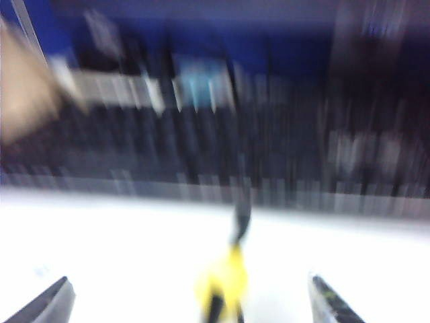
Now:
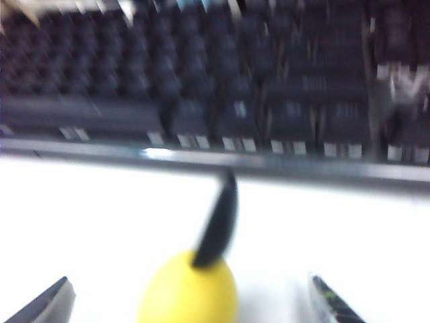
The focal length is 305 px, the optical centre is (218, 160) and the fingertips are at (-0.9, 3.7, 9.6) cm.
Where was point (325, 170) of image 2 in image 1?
[298, 198]
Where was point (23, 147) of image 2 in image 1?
[78, 183]
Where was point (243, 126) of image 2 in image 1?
[243, 169]
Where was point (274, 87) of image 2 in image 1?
[262, 145]
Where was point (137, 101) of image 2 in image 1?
[169, 153]
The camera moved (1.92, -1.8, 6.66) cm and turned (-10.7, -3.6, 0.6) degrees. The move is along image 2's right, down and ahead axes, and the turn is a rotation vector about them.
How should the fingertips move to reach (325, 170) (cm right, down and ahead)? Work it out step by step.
Same point in image 1: (298, 198)
Lens distortion: small
Corrected for the turn = (298, 198) rotated by (10.7, 3.6, -0.6) degrees = (318, 140)
Parallax in y = 140 - 170 = -30 px
Pixels from centre = 140 - 160 = -20 px
Depth = (focal length * move down - pixels from centre * move ahead) / parallax = (305 * (-1.8) - (-20) * 6.66) / (-30) = (-549 - (-133.2)) / (-30) = -415.8 / (-30) = 13.9 cm
Right of the camera = (x - centre x) * depth / focal length = (325 - 218) * 13.9 / 305 = 4.9 cm
Down from the camera = (y - centre y) * depth / focal length = (170 - 160) * 13.9 / 305 = 0.5 cm
Offset = (right, down, depth) - fingertips = (4.9, 0.5, 13.9) - (-0.9, 3.7, 9.6) = (5.8, -3.2, 4.3) cm
If I closed now, would that point be between the fingertips? no
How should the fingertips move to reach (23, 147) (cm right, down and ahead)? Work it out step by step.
Same point in image 1: (78, 183)
Lens distortion: small
Corrected for the turn = (78, 183) rotated by (10.7, 3.6, -0.6) degrees = (100, 127)
Parallax in x = 100 - 23 = 77 px
Pixels from centre = 100 - 218 = -118 px
Depth = (focal length * move right - pixels from centre * move ahead) / parallax = (305 * 1.92 - (-118) * 6.66) / 77 = (585.6 - (-785.88)) / 77 = 1371.48 / 77 = 17.8 cm
Right of the camera = (x - centre x) * depth / focal length = (23 - 218) * 17.8 / 305 = -11.4 cm
Down from the camera = (y - centre y) * depth / focal length = (147 - 160) * 17.8 / 305 = -0.8 cm
Offset = (right, down, depth) - fingertips = (-11.4, -0.8, 17.8) - (-0.9, 3.7, 9.6) = (-10.5, -4.5, 8.2) cm
If I closed now, would that point be between the fingertips? no
